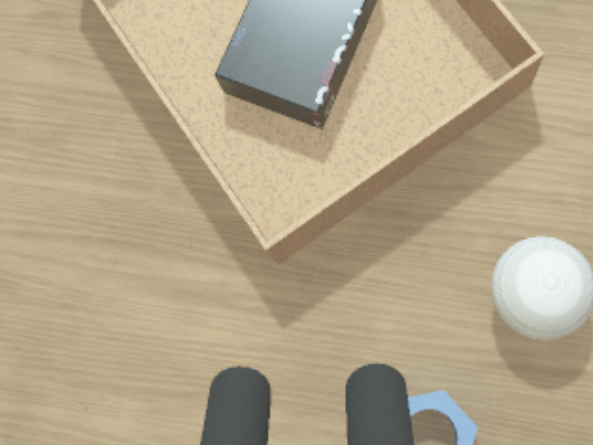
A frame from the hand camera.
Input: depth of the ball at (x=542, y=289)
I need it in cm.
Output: It's roughly 34.2 centimeters from the lens.
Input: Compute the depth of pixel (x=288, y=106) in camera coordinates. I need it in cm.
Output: Somewhere near 38.5 centimeters.
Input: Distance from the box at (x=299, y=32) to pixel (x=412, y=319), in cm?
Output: About 12.8 centimeters.
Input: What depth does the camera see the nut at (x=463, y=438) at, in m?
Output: Roughly 0.357 meters.
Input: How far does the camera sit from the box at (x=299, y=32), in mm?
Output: It's about 383 millimeters away.
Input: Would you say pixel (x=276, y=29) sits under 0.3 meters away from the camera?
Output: nope
